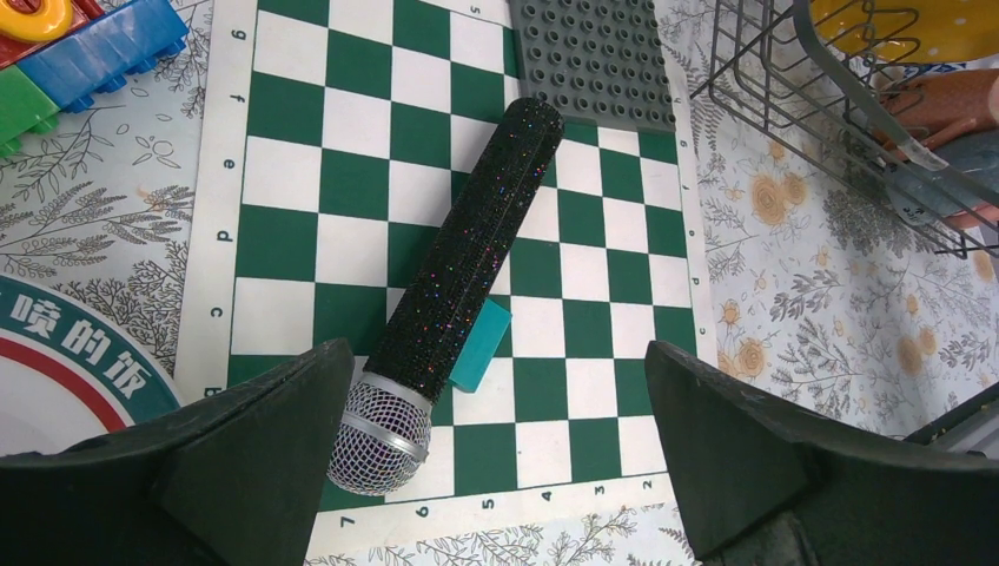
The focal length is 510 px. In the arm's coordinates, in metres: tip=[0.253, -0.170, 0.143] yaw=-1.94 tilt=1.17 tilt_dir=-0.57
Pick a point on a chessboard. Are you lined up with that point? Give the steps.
Chessboard: at (362, 87)
Spot straight below the gripper: (410, 373)
Offset right in the picture: about -0.026 m
Offset up in the picture: about 0.164 m
Picture right, in the arm's axes = (cos(yaw), sin(yaw)) = (cos(-1.94), sin(-1.94)) = (-0.361, -0.933)
Picture up, in the arm's axes = (-sin(yaw), cos(yaw)) = (0.933, -0.361)
Move = offset right * picture right + offset up * picture up = -0.026 * (-0.361, -0.933) + 0.164 * (0.933, -0.361) = (0.162, -0.035) m
Goal = tip + move = (0.253, -0.170) + (0.162, -0.035) = (0.415, -0.205) m
Distance to move = sqrt(0.162^2 + (-0.035)^2) = 0.166 m
Lined up (within 0.02 m)? 0.166 >= 0.02, so no
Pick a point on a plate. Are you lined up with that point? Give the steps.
Plate: at (85, 383)
Spot straight below the gripper: (410, 373)
Offset right in the picture: about -0.119 m
Offset up in the picture: about -0.008 m
Picture right, in the arm's axes = (cos(yaw), sin(yaw)) = (cos(-1.94), sin(-1.94)) = (-0.361, -0.933)
Picture up, in the arm's axes = (-sin(yaw), cos(yaw)) = (0.933, -0.361)
Move = offset right * picture right + offset up * picture up = -0.119 * (-0.361, -0.933) + (-0.008) * (0.933, -0.361) = (0.035, 0.114) m
Goal = tip + move = (0.253, -0.170) + (0.035, 0.114) = (0.288, -0.056) m
Distance to move = sqrt(0.035^2 + 0.114^2) = 0.119 m
Lined up (within 0.02 m)? 0.119 >= 0.02, so no
